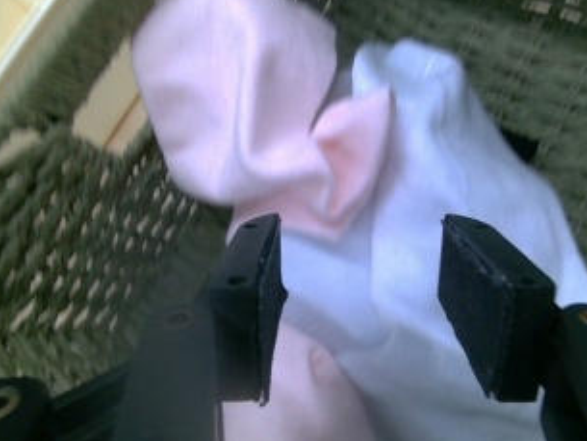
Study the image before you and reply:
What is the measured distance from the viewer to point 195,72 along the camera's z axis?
15.6 centimetres

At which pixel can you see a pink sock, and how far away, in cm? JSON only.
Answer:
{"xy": [235, 116], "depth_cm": 14.9}

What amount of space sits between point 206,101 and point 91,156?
0.048 m

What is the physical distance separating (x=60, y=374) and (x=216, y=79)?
130 millimetres

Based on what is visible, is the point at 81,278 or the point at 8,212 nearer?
the point at 8,212

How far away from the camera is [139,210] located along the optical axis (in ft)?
0.636

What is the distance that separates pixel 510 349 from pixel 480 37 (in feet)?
0.605

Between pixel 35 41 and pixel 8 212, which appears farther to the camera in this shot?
pixel 35 41

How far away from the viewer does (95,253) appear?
0.611 feet

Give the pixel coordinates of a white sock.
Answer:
(418, 230)

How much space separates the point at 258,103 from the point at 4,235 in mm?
99

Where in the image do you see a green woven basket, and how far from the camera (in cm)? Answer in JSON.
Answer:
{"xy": [35, 243], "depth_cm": 16.3}

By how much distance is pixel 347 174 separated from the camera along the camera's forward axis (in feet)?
0.465

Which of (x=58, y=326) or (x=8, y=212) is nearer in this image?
(x=8, y=212)

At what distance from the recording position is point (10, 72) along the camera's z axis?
20.7 cm

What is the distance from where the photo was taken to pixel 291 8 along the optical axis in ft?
0.502

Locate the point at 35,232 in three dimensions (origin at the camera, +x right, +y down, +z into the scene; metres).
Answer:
(-0.094, 0.004, 0.160)

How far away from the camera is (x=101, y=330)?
0.698ft

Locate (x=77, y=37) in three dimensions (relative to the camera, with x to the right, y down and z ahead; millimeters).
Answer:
(-68, -58, 136)

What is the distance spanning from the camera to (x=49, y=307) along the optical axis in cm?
18.3
